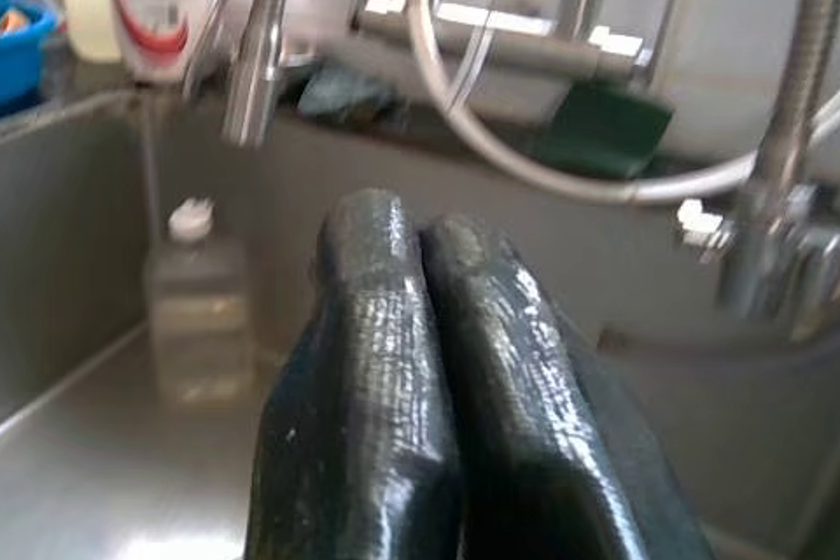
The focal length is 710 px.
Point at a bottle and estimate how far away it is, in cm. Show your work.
Pixel: (198, 300)
Opposite edges: (149, 305), (247, 297)
Size in the image = √((247 - 149)² + (305 - 297)²) = 98 px
True size ≈ 7.4 cm
Distance = focal length × true size / size in the image = 710 × 7.4 / 98 = 53.6 cm
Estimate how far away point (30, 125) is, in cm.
48.6
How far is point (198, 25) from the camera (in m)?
0.524
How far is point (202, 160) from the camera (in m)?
0.556
